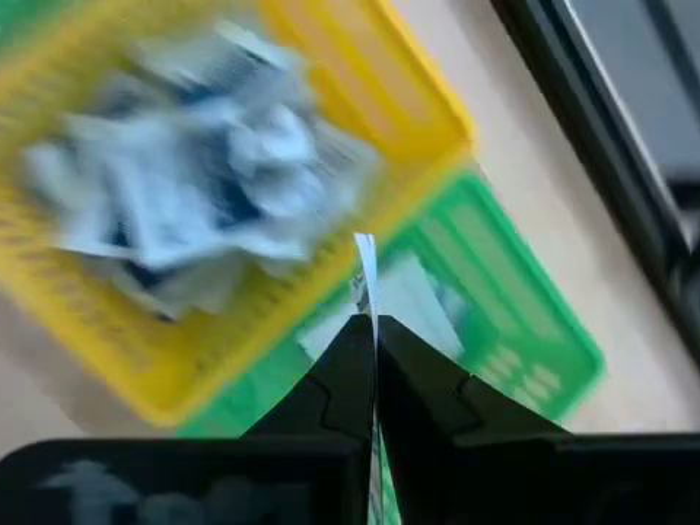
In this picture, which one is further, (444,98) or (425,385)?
(444,98)

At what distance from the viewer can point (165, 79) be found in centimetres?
15.2

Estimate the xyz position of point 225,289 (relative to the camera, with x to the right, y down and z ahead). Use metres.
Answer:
(-0.052, 0.011, 0.195)

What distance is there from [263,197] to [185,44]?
0.206ft

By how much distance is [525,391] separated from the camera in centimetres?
22.0

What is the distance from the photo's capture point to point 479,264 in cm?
21.4

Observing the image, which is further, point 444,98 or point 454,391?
point 444,98

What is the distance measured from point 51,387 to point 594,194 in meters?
0.28

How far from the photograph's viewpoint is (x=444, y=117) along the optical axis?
179 millimetres

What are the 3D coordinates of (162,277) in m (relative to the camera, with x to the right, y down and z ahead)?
(-0.073, 0.006, 0.181)

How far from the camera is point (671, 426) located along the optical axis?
30.4cm

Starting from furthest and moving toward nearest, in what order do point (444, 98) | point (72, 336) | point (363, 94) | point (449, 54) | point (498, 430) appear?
point (449, 54) → point (363, 94) → point (444, 98) → point (72, 336) → point (498, 430)

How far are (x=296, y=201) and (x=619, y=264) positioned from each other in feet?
0.68

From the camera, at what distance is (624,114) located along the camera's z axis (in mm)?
247

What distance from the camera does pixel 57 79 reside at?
14.7 cm

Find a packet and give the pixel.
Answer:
(363, 277)

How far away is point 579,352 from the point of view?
20.6cm

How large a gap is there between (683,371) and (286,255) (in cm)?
27.7
